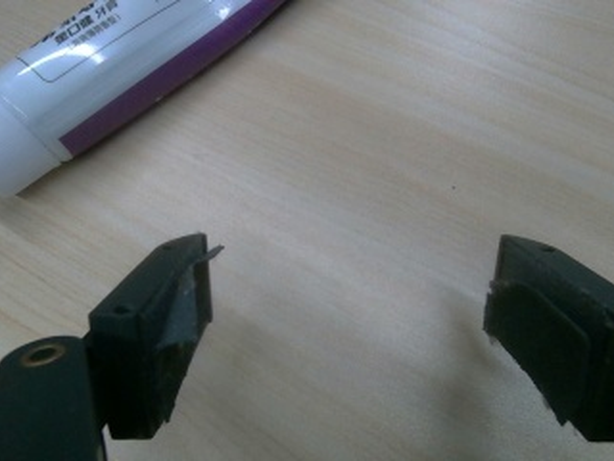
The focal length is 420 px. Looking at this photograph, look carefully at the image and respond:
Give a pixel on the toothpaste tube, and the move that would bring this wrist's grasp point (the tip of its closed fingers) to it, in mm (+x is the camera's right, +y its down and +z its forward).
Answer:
(87, 66), offset (-76, -58, 13)

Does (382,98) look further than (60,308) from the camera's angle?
Yes

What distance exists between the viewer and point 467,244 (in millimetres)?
125

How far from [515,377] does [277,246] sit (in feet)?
0.247

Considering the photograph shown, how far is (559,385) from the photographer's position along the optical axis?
7.1 cm

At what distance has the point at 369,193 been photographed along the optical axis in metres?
0.133

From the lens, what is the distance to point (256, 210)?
0.132 metres

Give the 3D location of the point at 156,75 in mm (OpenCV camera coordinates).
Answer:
(-49, -51, 137)

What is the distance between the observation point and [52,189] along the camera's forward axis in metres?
0.138

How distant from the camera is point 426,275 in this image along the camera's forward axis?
12.2 centimetres

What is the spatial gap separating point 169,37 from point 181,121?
0.027 meters

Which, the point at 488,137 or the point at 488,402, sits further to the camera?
the point at 488,137

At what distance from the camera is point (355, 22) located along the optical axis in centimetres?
16.3

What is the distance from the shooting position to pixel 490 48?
0.510 ft

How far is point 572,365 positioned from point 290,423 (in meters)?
0.069

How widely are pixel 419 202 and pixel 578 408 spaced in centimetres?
7.6

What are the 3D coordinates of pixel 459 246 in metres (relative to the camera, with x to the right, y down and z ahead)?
(0.046, 0.005, 0.125)

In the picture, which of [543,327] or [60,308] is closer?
[543,327]
